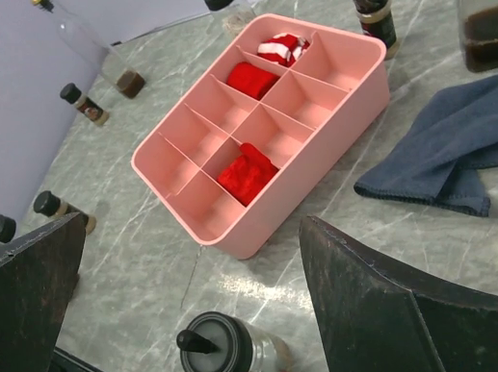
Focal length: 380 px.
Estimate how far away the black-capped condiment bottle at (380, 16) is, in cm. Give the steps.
Actual size ~ 3.6 cm
Edges: (360, 20), (391, 14)
Size in the image = sqrt((391 - 360)**2 + (20 - 14)**2) = 32 px
Depth = focal length * actual size / size in the image = 380 * 3.6 / 32 = 42.8 cm
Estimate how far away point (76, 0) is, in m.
0.938
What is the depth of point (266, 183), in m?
0.437
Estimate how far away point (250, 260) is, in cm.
47.0
